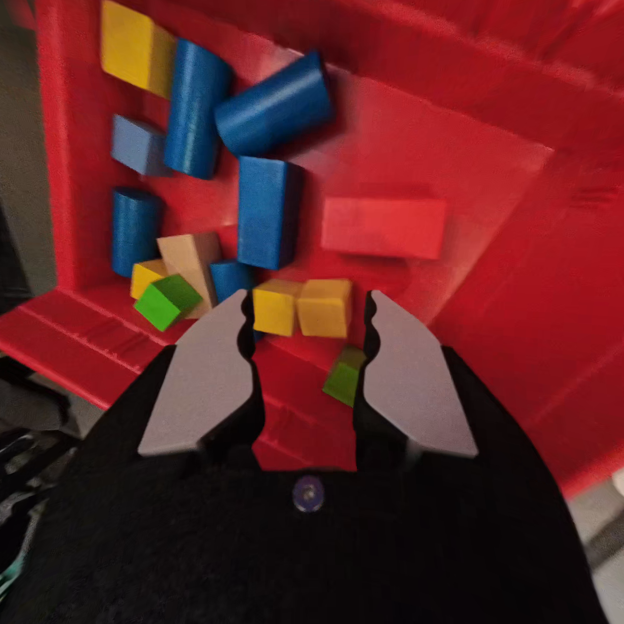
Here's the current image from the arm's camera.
> what is distance of the spot at 40,446 to the camera
2113 mm
> How far is the spot at 332,257 from where the picture was taken?
182 mm
> Figure out whether the spot at 45,154 or the spot at 336,373 is nearer the camera.
the spot at 336,373
